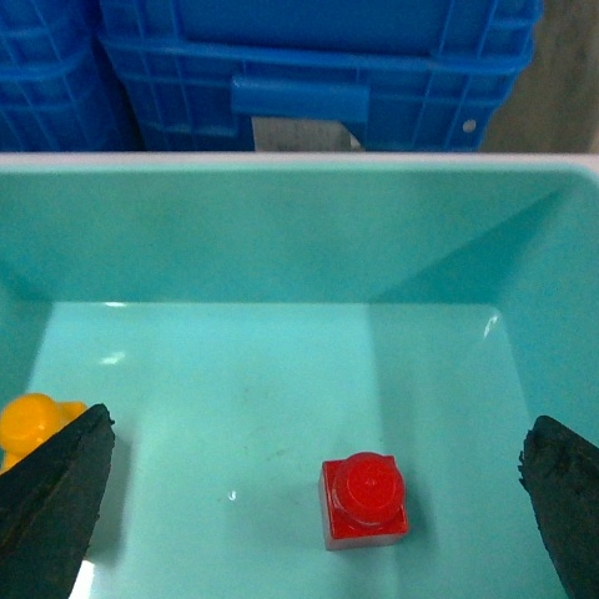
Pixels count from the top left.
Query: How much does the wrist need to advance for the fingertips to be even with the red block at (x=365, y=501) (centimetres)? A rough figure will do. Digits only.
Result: 5
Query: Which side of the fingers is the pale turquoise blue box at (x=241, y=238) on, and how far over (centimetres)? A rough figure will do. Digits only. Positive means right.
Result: -3
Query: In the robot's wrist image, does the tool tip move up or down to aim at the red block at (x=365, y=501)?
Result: down
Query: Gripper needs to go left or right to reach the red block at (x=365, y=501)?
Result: right
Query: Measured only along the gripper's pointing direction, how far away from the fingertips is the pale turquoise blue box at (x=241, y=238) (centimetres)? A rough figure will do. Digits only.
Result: 16
